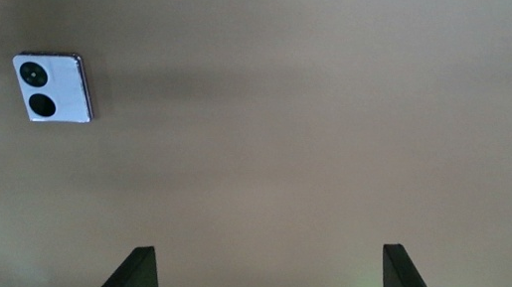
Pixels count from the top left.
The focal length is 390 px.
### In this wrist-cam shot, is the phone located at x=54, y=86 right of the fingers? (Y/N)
N

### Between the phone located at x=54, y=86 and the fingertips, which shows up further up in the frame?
the phone located at x=54, y=86

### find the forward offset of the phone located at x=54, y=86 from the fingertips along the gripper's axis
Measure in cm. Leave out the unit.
29.8

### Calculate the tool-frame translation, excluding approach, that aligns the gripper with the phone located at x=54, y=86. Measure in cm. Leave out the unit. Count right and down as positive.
-27.2, -5.5

